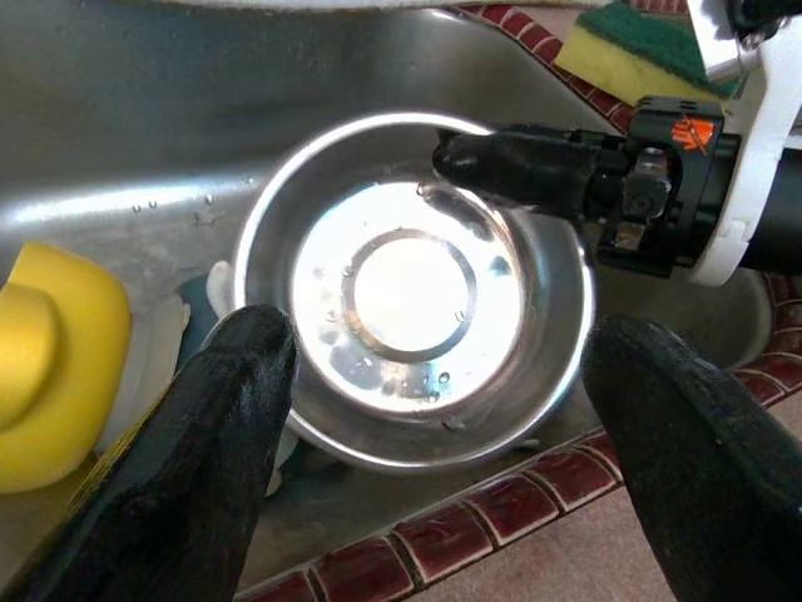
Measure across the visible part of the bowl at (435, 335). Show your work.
Physical size ~ 13.4 cm
Endpoints: (341, 126), (490, 456)
Size in pixels = sqrt((490 - 341)**2 + (456 - 126)**2) = 362 px
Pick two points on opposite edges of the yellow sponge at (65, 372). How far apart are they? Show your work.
Physical size ~ 8.7 cm
Endpoints: (65, 252), (65, 474)
Size in pixels = 474 - 252 = 222 px
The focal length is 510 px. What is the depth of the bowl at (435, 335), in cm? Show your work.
Depth = focal length * physical size / size in pixels = 510 * 13.4 / 362 = 18.9 cm
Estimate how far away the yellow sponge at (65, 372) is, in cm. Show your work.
Depth = focal length * physical size / size in pixels = 510 * 8.7 / 222 = 20.0 cm
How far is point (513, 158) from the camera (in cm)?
18.8
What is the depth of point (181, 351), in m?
0.22
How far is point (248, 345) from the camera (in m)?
0.08
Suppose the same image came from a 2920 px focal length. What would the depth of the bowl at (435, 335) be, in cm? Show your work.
Depth = focal length * physical size / size in pixels = 2920 * 13.4 / 362 = 108.1 cm
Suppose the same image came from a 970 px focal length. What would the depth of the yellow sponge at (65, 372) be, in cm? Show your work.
Depth = focal length * physical size / size in pixels = 970 * 8.7 / 222 = 38.0 cm
